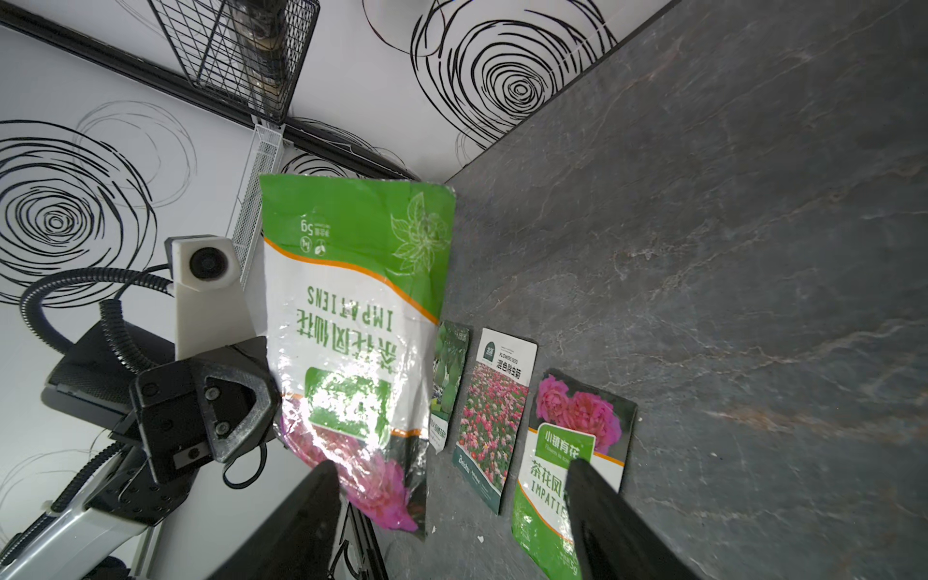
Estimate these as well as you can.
Gripper aimed at the packet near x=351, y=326, within 2.4 centimeters? Reply YES or NO. NO.
what's the forward distance to the packet from the fingertips along the gripper's axis
In cm, please. 5.5
